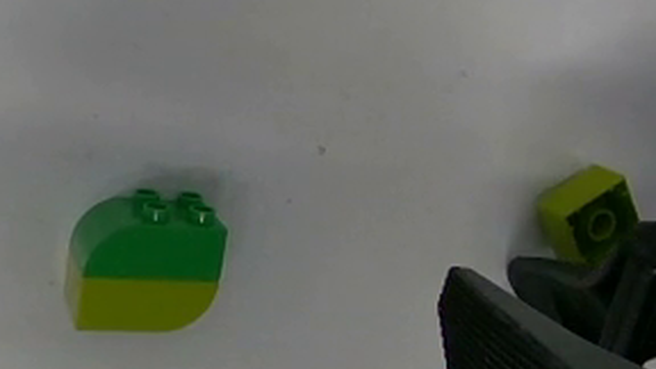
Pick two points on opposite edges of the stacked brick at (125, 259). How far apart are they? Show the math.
Actual size: about 5.2 cm
Edges: (69, 259), (224, 259)
Size in pixels = 224 - 69 = 155 px
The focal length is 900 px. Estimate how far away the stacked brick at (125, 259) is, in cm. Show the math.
Depth = focal length * actual size / size in pixels = 900 * 5.2 / 155 = 30.2 cm
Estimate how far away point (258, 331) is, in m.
0.35
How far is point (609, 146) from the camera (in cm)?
37.8
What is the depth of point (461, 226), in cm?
36.7
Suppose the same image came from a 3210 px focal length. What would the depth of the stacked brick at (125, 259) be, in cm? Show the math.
Depth = focal length * actual size / size in pixels = 3210 * 5.2 / 155 = 107.7 cm
